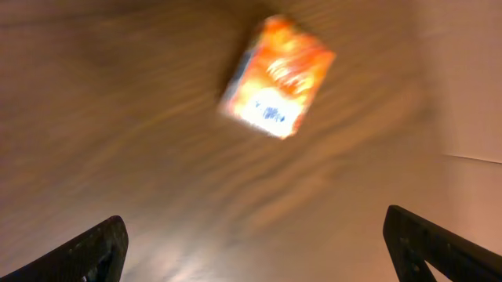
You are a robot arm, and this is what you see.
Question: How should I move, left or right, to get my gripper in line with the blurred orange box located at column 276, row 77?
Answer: Right.

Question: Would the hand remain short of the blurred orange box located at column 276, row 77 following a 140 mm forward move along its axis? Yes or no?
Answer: No.

